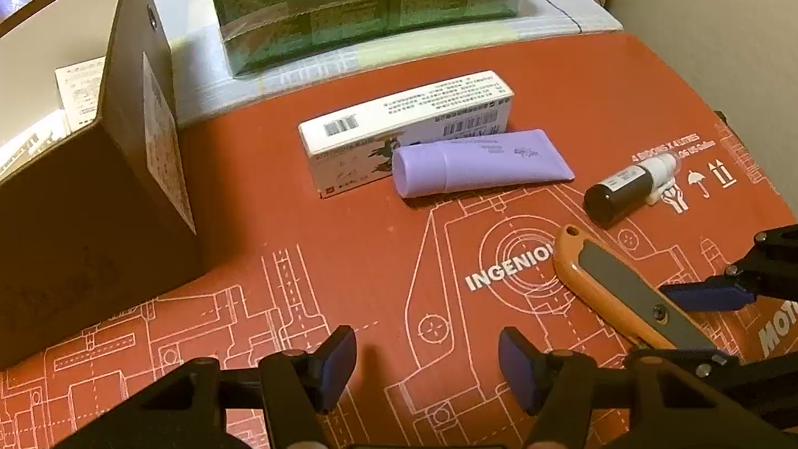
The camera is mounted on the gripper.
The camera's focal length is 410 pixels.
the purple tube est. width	3 centimeters
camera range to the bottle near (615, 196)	22 centimeters
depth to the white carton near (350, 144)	21 centimeters
